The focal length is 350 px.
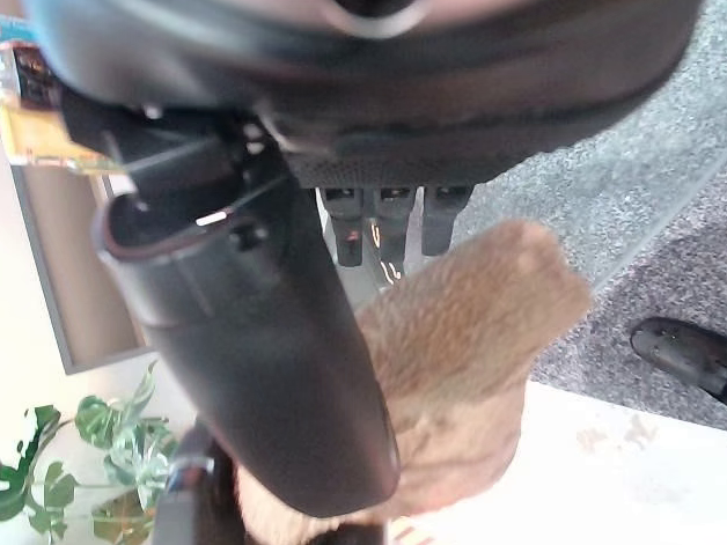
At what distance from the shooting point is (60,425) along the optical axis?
3.780 feet

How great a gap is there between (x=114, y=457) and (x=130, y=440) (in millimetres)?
60

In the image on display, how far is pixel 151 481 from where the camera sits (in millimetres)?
971

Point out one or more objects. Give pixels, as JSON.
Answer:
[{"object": "cloth", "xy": [456, 343]}]

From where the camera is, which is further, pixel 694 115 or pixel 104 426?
pixel 104 426

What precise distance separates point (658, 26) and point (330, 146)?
47 mm

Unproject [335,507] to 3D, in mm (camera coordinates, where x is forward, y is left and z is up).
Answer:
(103, 8, -71)

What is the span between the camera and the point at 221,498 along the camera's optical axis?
0.489 ft

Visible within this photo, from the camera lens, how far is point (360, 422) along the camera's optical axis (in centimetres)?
9.0

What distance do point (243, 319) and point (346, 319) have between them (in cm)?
2.5

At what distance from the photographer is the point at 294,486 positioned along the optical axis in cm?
9.3

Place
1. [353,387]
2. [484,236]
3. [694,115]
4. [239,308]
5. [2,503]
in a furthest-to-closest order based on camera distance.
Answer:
[2,503]
[694,115]
[484,236]
[353,387]
[239,308]

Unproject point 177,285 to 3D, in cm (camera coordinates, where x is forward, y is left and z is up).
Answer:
(5.6, 3.0, -0.2)

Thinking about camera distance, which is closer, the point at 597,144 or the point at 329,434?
the point at 329,434

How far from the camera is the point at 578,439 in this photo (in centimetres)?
57.1

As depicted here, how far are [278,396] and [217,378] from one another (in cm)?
1.3

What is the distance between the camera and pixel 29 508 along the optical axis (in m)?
1.01

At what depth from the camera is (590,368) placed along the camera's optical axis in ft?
1.75
